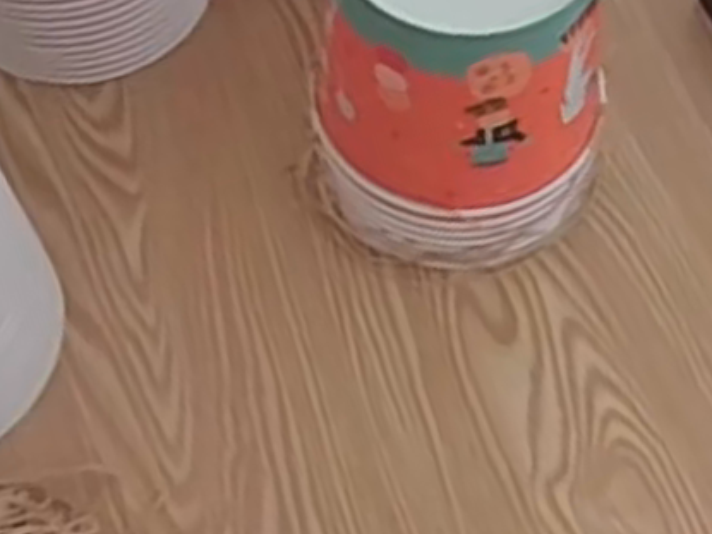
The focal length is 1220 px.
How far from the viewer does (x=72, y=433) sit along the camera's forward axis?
2.183ft

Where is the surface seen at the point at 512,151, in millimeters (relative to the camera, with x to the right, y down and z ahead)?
(80, -59, 620)

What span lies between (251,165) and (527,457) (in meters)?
0.24

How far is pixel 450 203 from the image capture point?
648 millimetres

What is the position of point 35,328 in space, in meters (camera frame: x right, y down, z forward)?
(-0.165, 0.032, 0.652)

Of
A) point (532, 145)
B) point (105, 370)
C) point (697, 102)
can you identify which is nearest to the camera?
point (532, 145)

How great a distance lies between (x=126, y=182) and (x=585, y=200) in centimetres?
27.2

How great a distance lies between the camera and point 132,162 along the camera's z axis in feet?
2.44

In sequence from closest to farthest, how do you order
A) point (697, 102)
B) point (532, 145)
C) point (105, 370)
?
point (532, 145) → point (105, 370) → point (697, 102)

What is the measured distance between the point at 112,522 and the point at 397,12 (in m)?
0.30

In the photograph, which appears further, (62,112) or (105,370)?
(62,112)

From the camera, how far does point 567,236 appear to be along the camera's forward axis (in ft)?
2.33

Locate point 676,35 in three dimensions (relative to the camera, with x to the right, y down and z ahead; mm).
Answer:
(207, -150, 774)

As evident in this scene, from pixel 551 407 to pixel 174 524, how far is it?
20.9cm

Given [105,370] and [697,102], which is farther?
[697,102]

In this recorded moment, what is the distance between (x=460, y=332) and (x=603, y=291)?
0.09 m

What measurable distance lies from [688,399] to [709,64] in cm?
23.2

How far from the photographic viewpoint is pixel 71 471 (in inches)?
25.72

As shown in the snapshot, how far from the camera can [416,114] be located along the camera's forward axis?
59.2cm

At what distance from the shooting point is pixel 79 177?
2.425ft

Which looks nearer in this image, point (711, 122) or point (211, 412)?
point (211, 412)

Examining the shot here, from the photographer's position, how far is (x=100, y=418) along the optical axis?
67.0cm

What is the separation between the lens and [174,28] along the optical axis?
0.76 meters
